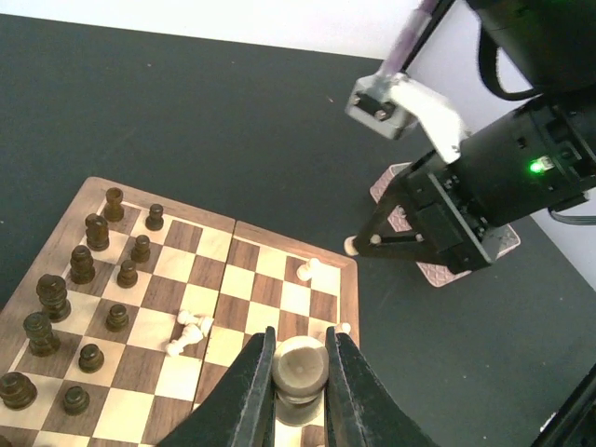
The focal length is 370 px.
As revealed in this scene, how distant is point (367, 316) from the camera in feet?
1.335

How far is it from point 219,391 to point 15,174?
14.87 inches

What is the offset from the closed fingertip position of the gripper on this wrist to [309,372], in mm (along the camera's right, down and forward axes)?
(1, -4, -24)

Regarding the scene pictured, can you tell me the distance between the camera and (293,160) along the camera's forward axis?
509 millimetres

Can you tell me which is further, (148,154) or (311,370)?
(148,154)

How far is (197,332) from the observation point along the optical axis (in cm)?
28.1

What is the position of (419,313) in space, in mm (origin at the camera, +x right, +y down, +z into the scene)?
(145, 106, 441)

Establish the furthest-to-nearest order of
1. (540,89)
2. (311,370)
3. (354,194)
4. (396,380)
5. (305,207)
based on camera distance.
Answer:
(354,194)
(305,207)
(396,380)
(540,89)
(311,370)

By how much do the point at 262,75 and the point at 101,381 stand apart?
1.655ft

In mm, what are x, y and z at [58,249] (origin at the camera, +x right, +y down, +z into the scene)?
(-194, 19, 290)

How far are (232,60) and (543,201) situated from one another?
531 millimetres

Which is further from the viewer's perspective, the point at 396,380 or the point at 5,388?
the point at 396,380

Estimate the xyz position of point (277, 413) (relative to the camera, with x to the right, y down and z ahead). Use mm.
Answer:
(-3, 29, 55)

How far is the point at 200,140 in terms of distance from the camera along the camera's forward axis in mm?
458

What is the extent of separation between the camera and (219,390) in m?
0.063

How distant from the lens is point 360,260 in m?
0.453

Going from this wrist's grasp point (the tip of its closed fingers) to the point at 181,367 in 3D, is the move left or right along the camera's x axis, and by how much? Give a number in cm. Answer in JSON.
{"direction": "left", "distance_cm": 9.1}

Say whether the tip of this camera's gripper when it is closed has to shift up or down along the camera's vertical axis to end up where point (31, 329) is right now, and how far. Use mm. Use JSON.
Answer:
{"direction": "down", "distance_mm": 29}

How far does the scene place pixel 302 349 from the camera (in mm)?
79

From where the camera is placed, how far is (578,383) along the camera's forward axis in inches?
19.17

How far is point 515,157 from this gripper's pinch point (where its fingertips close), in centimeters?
15.9

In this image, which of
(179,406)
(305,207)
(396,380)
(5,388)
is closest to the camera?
(5,388)

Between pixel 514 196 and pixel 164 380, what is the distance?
0.855 ft

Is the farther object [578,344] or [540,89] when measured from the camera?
[578,344]

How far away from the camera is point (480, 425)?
1.268ft

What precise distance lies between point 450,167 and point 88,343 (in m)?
0.272

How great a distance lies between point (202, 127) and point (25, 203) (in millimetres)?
219
